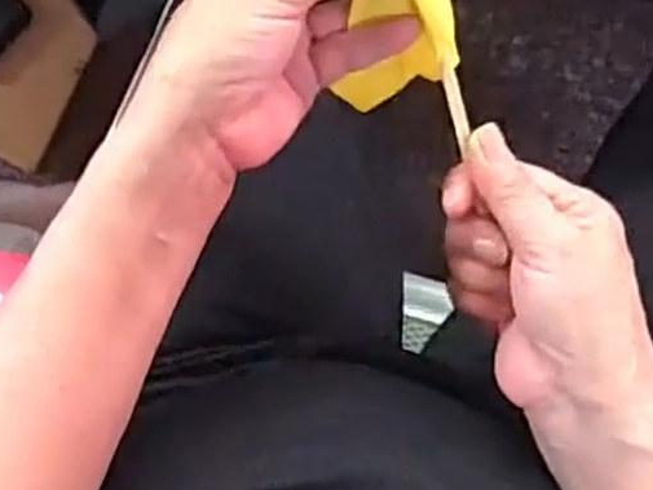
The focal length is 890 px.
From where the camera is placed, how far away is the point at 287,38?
0.346m

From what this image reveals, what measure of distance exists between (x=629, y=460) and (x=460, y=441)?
0.082 metres

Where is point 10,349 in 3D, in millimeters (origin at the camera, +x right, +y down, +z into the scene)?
(-125, 41, 338)

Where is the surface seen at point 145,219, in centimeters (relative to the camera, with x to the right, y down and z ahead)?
(-7.1, -1.0, 33.8)

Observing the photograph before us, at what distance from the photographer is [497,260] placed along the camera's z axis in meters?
0.390

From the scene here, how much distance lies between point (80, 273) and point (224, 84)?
3.61 inches

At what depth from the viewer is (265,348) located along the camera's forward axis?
44.1cm

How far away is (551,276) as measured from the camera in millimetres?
364

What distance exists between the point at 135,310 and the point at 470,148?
15.3 cm

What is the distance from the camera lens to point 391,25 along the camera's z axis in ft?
1.231

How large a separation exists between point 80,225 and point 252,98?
0.275 ft

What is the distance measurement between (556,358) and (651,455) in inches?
1.89

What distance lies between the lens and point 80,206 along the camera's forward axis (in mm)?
336

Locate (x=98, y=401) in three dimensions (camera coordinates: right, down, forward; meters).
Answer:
(-0.092, 0.063, 0.350)

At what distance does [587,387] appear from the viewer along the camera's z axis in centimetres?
36.1

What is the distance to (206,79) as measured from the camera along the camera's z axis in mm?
330

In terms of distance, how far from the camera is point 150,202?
0.337m
